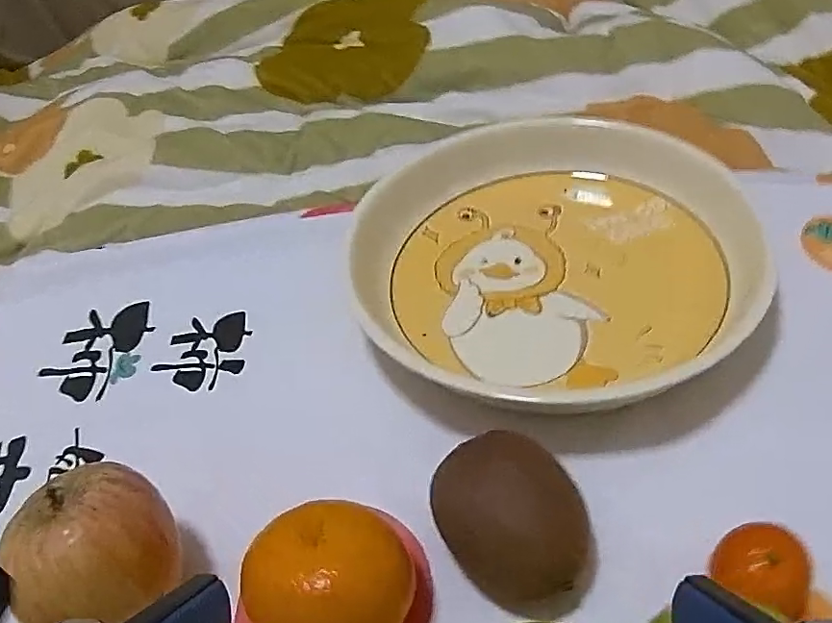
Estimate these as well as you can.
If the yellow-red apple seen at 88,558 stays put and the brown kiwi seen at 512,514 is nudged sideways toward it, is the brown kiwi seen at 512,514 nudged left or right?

Left

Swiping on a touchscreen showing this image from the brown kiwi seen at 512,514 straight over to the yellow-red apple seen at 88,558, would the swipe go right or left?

Left

